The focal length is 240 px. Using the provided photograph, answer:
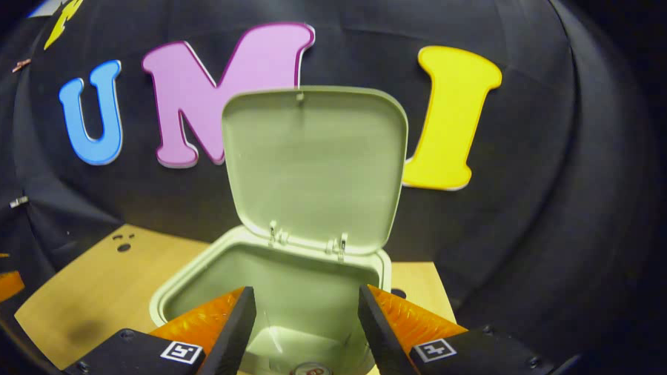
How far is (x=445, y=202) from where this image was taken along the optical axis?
464 mm

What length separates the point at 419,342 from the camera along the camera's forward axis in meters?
0.075

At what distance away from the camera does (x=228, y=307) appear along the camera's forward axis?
4.10 inches

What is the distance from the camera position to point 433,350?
0.061 meters

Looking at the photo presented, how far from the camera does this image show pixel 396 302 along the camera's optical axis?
0.385 ft

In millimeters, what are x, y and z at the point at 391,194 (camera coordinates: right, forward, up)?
(56, 223, -7)

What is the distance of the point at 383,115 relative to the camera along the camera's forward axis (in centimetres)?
18.9

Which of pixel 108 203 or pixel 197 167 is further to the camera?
pixel 108 203

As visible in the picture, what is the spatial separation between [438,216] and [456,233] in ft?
0.302

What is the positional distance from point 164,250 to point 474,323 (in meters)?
1.062

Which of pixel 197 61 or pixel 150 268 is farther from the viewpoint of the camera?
pixel 150 268

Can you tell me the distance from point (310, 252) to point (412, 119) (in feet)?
0.942

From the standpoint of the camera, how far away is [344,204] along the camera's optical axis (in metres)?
0.243

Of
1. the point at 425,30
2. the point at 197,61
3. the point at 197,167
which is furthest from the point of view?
the point at 197,167

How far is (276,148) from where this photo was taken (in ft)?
0.763

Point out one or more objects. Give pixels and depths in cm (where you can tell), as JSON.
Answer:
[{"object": "bin", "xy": [275, 287], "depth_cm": 33.3}, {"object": "can", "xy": [312, 370]}, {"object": "lid", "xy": [316, 165], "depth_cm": 23.0}]

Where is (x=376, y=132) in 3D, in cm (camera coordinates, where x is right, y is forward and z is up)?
(3.8, 19.8, 5.4)

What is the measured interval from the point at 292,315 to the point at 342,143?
0.337 meters
